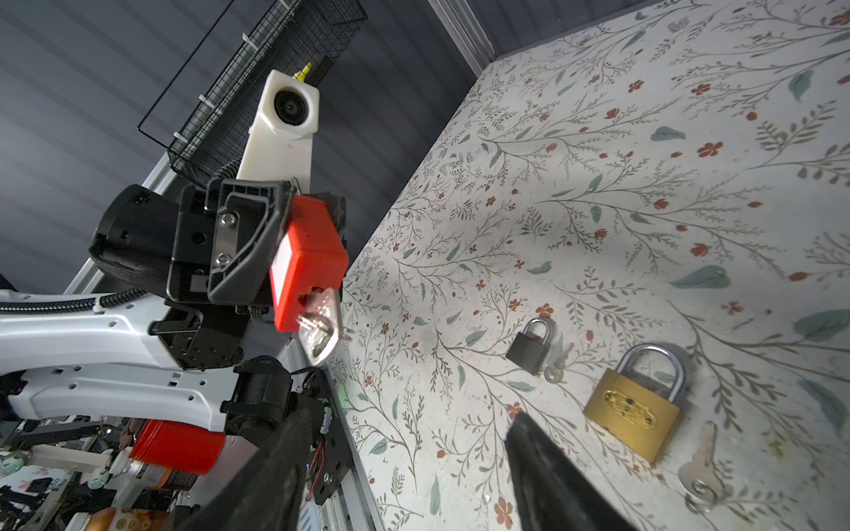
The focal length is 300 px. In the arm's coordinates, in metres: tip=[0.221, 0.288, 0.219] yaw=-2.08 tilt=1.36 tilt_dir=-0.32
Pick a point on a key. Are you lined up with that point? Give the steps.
Key: pixel (701, 482)
Where the gripper would land if lowered vertically: (610, 518)
Error right in the image ≈ 0.058 m
Error up in the image ≈ 0.011 m
Image right, in the arm's axes = (cos(yaw), sin(yaw)) = (cos(-2.08), sin(-2.08)) = (-0.487, -0.873)
Image up, in the arm's axes = (-sin(yaw), cos(yaw)) = (0.873, -0.487)
Move = error right × image right + error up × image up = 0.058 × (-0.487, -0.873) + 0.011 × (0.873, -0.487) = (-0.019, -0.056) m
Target = tip + move = (0.221, 0.288) + (-0.019, -0.056) = (0.202, 0.232) m
Length of the move = √((-0.019)² + (-0.056)²) = 0.059 m
Lined up (within 0.02 m)? 0.059 ≥ 0.02, so no
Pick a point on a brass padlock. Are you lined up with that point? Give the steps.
Brass padlock: pixel (639, 417)
Where the gripper would land if lowered vertically: (610, 518)
Error right in the image ≈ 0.045 m
Error up in the image ≈ 0.045 m
Image right, in the arm's axes = (cos(yaw), sin(yaw)) = (cos(-2.08), sin(-2.08)) = (-0.487, -0.873)
Image up, in the arm's axes = (-sin(yaw), cos(yaw)) = (0.873, -0.487)
Move = error right × image right + error up × image up = 0.045 × (-0.487, -0.873) + 0.045 × (0.873, -0.487) = (0.017, -0.061) m
Target = tip + move = (0.221, 0.288) + (0.017, -0.061) = (0.238, 0.227) m
Length of the move = √(0.017² + (-0.061)²) = 0.063 m
Lined up (within 0.02 m)? 0.063 ≥ 0.02, so no
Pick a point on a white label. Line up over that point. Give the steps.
White label: pixel (284, 251)
Where the gripper would land if lowered vertically: (610, 518)
Error right in the image ≈ -0.023 m
Error up in the image ≈ 0.056 m
Image right, in the arm's axes = (cos(yaw), sin(yaw)) = (cos(-2.08), sin(-2.08)) = (-0.487, -0.873)
Image up, in the arm's axes = (-sin(yaw), cos(yaw)) = (0.873, -0.487)
Move = error right × image right + error up × image up = -0.023 × (-0.487, -0.873) + 0.056 × (0.873, -0.487) = (0.060, -0.007) m
Target = tip + move = (0.221, 0.288) + (0.060, -0.007) = (0.281, 0.281) m
Length of the move = √(0.060² + (-0.007)²) = 0.060 m
Lined up to begin with (within 0.02 m)? 0.060 ≥ 0.02, so no
